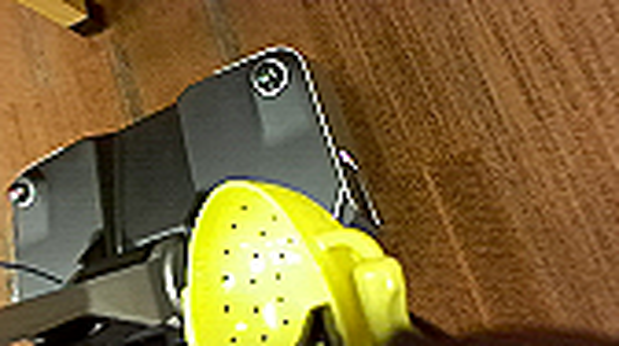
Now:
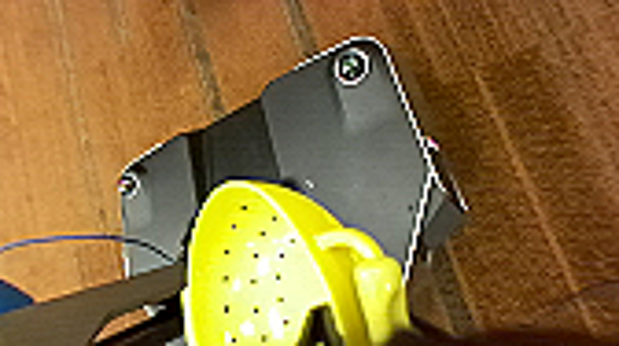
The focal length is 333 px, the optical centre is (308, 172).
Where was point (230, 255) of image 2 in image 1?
moved
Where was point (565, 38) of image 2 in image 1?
[504, 143]
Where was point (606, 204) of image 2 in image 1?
[539, 304]
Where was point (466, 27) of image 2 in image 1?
[414, 121]
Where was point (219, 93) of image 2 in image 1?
hidden
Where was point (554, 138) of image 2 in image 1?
[495, 237]
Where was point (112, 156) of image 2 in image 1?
hidden
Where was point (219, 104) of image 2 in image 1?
hidden
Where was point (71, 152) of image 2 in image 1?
out of view
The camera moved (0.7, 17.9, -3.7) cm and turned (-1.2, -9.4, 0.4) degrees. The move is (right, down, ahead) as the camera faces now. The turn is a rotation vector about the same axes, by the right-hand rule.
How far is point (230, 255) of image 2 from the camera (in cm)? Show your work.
Match in image 1: it moved, so can't triangulate
Depth by eye ≈ 19.0 cm
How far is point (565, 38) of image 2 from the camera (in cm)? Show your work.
Match in image 1: (504, 143)
Lens distortion: small
Without the rotation = (504, 143) rotated by (1.2, 9.4, -0.4) degrees = (587, 130)
Shift in y = 130 - 38 = 92 px
Pixels from centre = 130 - 172 = -42 px
Depth = (focal length × move down - pixels from centre × move ahead) / shift = (333 × 17.9 - (-42) × (-3.7)) / 92 = (5960.7 - 155.4) / 92 = 5805.3 / 92 = 63.1 cm
